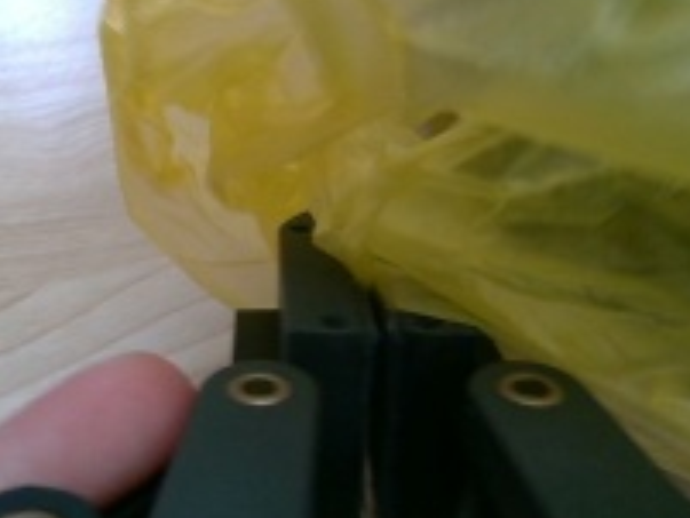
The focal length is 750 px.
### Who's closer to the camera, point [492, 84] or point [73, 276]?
point [492, 84]

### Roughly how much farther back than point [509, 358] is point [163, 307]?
7.8 cm

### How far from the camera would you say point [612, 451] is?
6.7 cm

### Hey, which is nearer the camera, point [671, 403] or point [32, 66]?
point [671, 403]

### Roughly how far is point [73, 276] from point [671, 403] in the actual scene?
12.3 cm

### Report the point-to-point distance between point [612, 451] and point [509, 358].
2.3 cm

